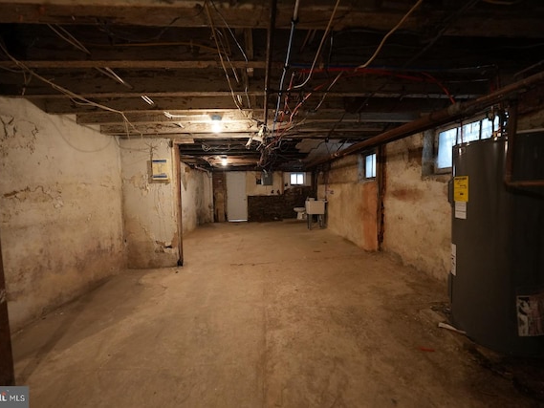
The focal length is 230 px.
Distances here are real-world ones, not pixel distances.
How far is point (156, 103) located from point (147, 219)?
1832 mm

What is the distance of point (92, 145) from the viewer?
2.83m

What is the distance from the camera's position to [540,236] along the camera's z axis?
1443 millimetres

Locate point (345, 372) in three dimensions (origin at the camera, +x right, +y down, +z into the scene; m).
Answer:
(0.45, 1.04, 1.41)

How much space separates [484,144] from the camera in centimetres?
150

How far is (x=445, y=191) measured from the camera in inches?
100

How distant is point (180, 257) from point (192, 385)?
94.5 inches

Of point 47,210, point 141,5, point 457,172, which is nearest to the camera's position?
point 141,5

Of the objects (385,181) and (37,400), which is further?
(385,181)

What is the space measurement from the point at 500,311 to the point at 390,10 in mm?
1940

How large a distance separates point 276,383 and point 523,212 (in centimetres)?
183

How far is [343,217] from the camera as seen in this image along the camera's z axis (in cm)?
527

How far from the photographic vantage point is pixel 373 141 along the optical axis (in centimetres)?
300

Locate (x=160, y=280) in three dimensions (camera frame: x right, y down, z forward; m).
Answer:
(-1.49, 1.01, 2.98)

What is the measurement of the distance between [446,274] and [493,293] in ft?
3.80

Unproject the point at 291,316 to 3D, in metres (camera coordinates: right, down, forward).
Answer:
(0.17, 1.01, 2.03)

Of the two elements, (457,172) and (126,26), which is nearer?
(126,26)

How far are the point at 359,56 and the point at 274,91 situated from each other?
0.66m

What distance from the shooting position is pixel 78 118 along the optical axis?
2580mm

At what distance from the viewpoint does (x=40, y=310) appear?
2.10 metres

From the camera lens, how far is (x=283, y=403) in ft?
3.96

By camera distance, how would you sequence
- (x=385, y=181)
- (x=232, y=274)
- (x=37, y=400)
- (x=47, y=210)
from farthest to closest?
(x=385, y=181)
(x=232, y=274)
(x=47, y=210)
(x=37, y=400)

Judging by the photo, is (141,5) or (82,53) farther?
(82,53)
